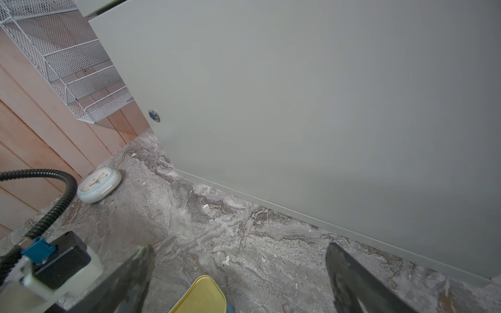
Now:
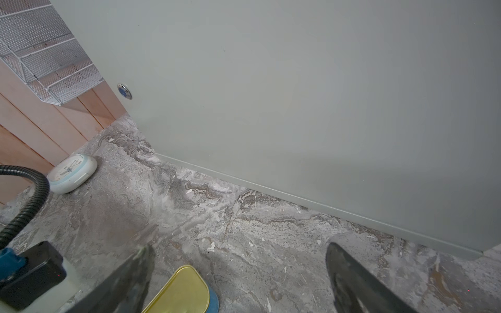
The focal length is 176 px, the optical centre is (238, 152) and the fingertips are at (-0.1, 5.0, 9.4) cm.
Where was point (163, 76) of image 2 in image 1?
[190, 105]
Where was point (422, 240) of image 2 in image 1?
[429, 263]
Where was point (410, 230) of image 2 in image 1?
[417, 254]
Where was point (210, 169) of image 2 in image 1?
[225, 185]
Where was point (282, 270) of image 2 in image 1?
[293, 286]
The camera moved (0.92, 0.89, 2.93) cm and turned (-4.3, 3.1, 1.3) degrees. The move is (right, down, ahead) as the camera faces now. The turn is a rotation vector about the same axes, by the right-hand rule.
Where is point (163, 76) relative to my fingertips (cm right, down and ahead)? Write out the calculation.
Same point in image 1: (190, 105)
Lens distortion: small
With the camera's turn undone = (190, 105) rotated by (4.3, -3.1, -1.3) degrees = (177, 91)
Parallax in y = 91 - 76 = 15 px
Pixels from centre = 91 - 152 = -61 px
Depth = (focal length · move down - pixels from centre · move ahead) / parallax = (176 · 0.89 - (-61) · 2.93) / 15 = (156.64 - (-178.73)) / 15 = 335.37 / 15 = 22.4 cm
Right of the camera ≈ -9.5 cm
Down from the camera ≈ -9.1 cm
From the fingertips = (right, down, depth) - fingertips = (-9.5, -9.1, 22.4) - (-0.1, 5.0, 9.4) = (-9.4, -14.1, 13.0) cm
Between the fingers? no
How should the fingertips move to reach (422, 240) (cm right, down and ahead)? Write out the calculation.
Same point in image 1: (429, 263)
Lens distortion: small, but non-square pixels can throw off triangulation
Estimated depth ≈ 20.9 cm
Right of the camera ≈ 22.0 cm
Down from the camera ≈ 9.8 cm
From the fingertips = (right, down, depth) - fingertips = (22.0, 9.8, 20.9) - (-0.1, 5.0, 9.4) = (22.1, 4.8, 11.5) cm
Between the fingers? no
